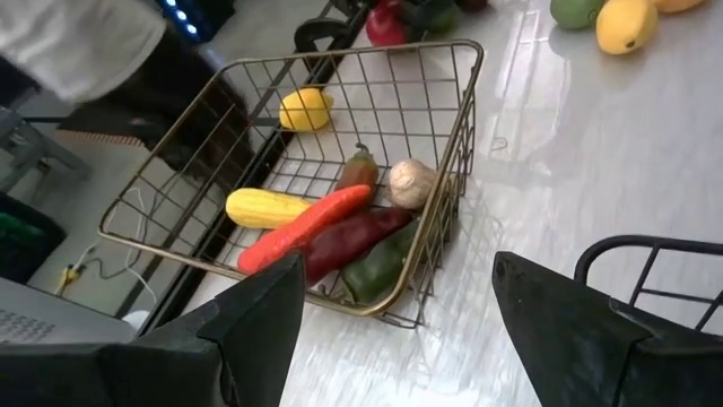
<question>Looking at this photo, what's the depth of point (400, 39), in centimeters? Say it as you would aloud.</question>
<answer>Fifty-one centimetres.</answer>
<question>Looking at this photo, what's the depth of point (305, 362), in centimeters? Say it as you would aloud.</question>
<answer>Thirty-one centimetres.</answer>
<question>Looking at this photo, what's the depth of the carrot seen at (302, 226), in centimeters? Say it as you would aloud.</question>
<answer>Thirty-two centimetres.</answer>
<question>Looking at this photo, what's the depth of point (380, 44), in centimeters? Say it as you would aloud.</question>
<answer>Fifty-one centimetres.</answer>
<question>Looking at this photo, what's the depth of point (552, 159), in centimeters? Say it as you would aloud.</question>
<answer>Thirty-four centimetres.</answer>
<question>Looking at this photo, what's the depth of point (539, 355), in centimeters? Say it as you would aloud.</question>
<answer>Eight centimetres.</answer>
